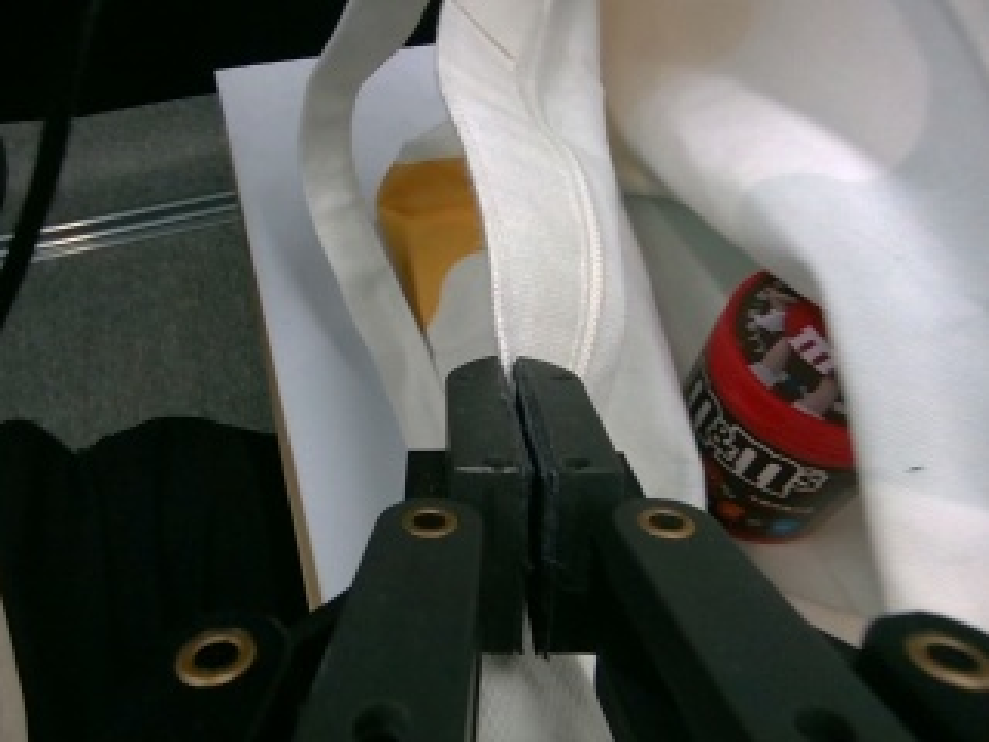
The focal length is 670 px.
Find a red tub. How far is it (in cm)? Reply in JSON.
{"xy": [774, 412], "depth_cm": 18.5}
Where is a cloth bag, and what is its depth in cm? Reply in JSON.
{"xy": [972, 202], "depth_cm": 16.2}
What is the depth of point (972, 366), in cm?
14.8
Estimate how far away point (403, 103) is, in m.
0.386
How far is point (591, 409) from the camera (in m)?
0.093
